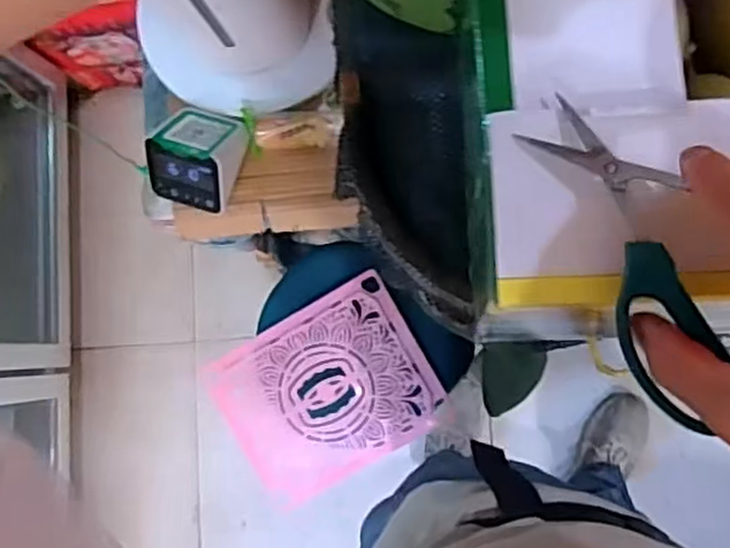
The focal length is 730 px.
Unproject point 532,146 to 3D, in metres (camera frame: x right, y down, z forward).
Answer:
(0.074, -0.056, 0.319)

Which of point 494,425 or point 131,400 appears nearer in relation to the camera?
point 494,425

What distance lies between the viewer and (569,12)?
333 mm

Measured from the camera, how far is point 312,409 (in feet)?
3.470

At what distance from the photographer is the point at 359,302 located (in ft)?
3.423

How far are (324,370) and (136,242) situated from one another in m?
0.774

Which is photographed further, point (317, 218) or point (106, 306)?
point (106, 306)

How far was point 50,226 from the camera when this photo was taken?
1.478 meters

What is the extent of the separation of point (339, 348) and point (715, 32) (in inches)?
29.87

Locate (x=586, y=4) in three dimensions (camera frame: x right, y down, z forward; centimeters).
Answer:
(10.2, -12.4, 33.2)

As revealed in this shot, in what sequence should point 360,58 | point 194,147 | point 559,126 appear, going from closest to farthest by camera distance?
point 559,126, point 360,58, point 194,147

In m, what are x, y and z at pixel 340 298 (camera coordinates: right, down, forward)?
(-0.035, 0.036, 1.053)

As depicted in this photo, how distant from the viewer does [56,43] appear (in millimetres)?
1425

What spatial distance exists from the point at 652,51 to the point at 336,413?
0.808 meters

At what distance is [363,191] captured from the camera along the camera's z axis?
0.550 meters

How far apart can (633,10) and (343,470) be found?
843 millimetres

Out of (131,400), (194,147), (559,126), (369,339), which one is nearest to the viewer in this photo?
(559,126)

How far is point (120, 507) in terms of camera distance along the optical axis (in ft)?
5.204

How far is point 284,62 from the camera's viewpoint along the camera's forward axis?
893mm

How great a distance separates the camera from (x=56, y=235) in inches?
58.94

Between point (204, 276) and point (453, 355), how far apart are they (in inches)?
28.90

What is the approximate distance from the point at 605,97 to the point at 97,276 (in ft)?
5.007
